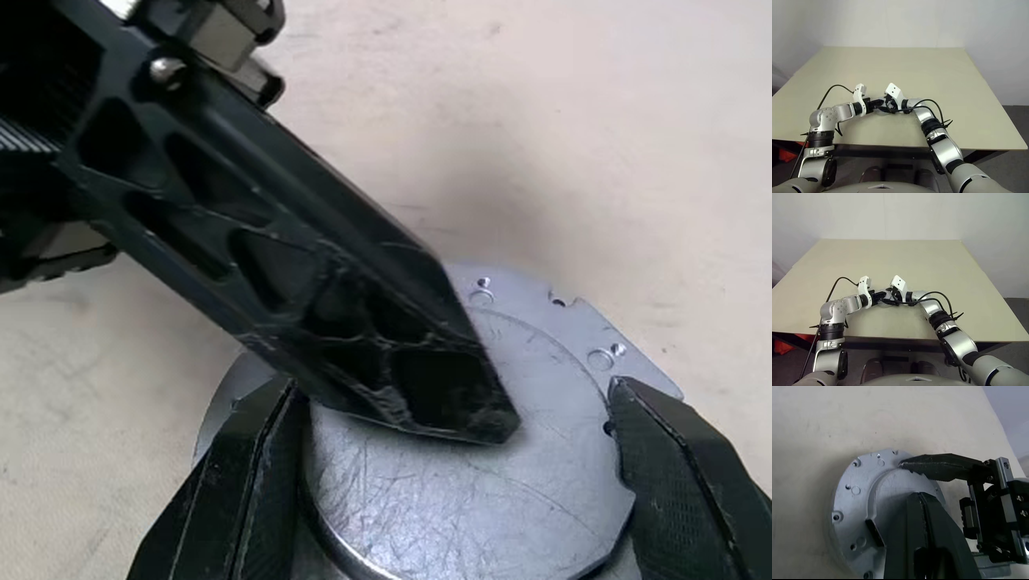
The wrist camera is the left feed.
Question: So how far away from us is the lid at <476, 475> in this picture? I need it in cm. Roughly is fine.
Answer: 9 cm.

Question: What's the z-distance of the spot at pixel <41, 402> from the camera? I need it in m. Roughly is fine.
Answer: 0.12 m.

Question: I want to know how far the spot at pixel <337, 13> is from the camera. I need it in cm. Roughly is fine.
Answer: 23 cm.

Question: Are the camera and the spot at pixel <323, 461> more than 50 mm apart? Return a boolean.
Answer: True

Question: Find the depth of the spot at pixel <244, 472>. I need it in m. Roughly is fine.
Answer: 0.08 m.

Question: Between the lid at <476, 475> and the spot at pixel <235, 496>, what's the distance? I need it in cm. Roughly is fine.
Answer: 4 cm.

